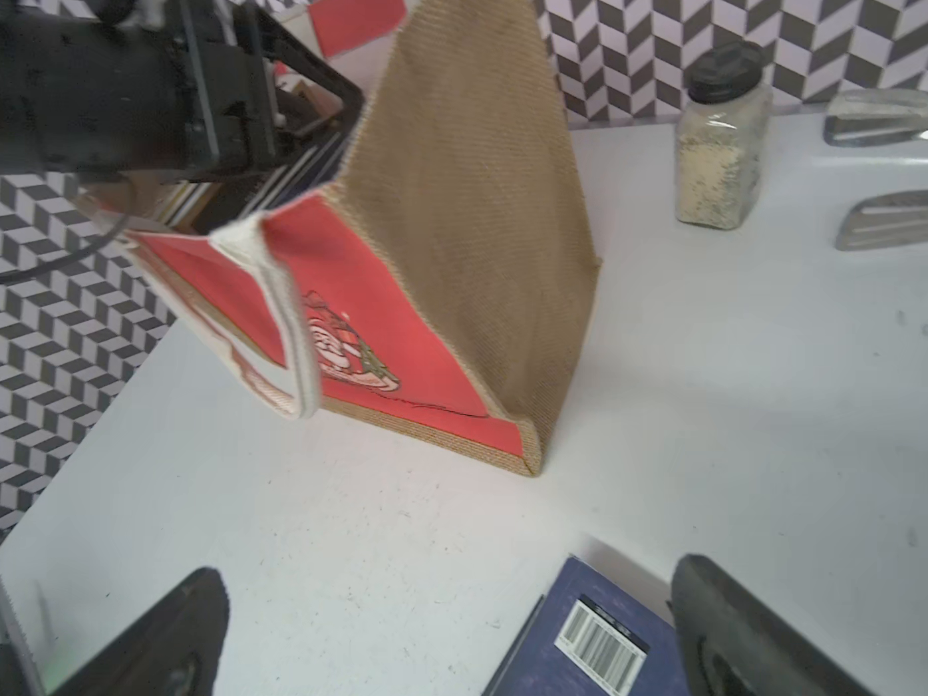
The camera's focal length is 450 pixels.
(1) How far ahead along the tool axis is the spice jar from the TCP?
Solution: about 10.5 inches
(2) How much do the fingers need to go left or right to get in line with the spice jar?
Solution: 8.3 inches to the right
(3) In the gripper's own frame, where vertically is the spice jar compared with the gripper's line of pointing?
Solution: 2.3 inches up
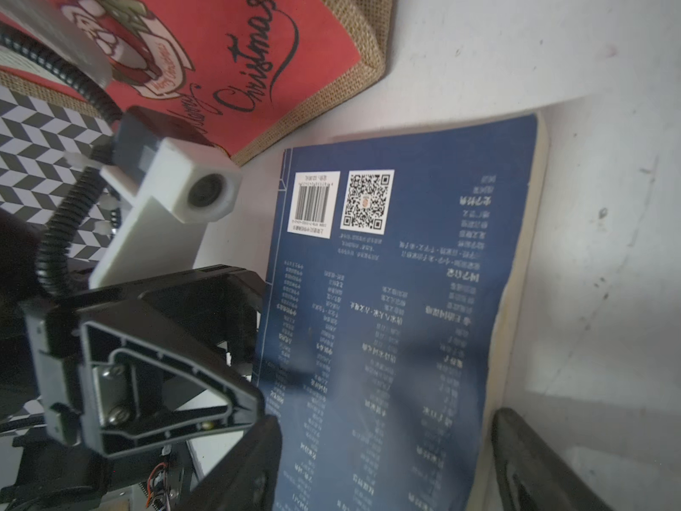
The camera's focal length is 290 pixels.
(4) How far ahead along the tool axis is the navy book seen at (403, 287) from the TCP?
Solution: about 1.2 inches
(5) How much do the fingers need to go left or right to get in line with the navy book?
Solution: 0.6 inches to the right
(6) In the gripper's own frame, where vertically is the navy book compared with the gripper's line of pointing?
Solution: 1.3 inches up
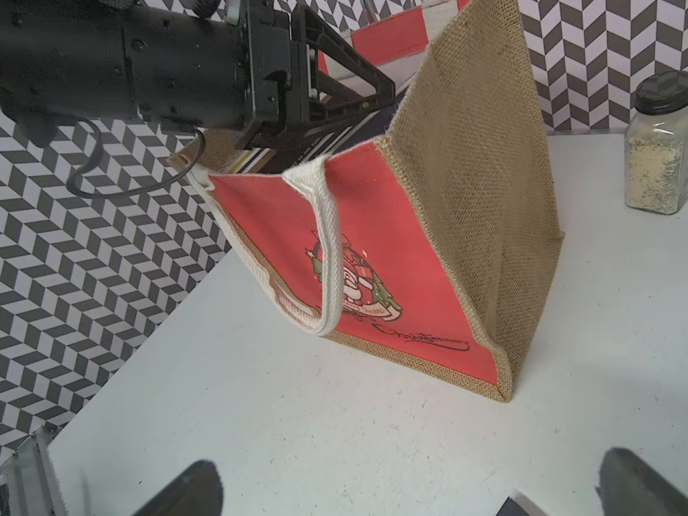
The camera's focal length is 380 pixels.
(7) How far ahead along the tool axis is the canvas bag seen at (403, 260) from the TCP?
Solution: about 6.0 inches
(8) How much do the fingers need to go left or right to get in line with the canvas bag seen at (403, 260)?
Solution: 0.7 inches to the right
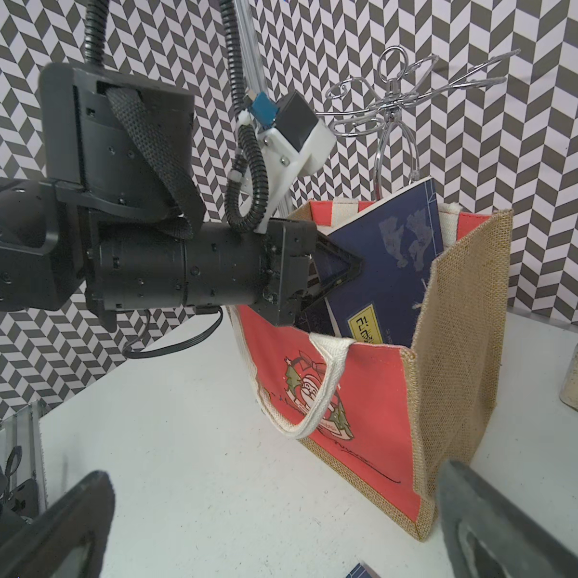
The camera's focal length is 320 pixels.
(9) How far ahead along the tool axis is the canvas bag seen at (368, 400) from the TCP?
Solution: about 5.1 inches
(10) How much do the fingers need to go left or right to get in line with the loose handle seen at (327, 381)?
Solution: 2.1 inches to the right
